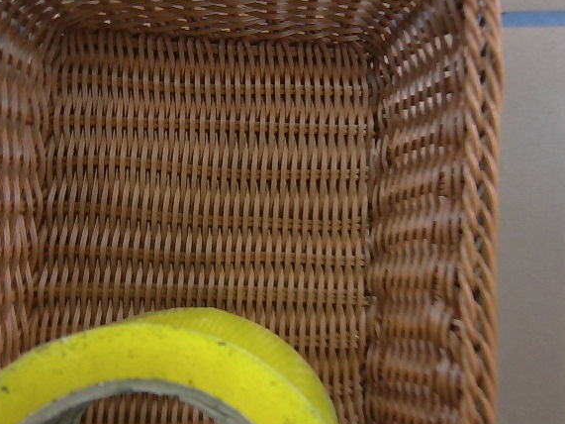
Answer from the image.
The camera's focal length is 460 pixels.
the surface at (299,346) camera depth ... 23.5 cm
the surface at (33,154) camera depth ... 23.2 cm
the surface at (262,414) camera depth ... 10.9 cm
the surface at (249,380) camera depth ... 11.0 cm
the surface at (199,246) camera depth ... 23.9 cm
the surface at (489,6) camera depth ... 19.6 cm
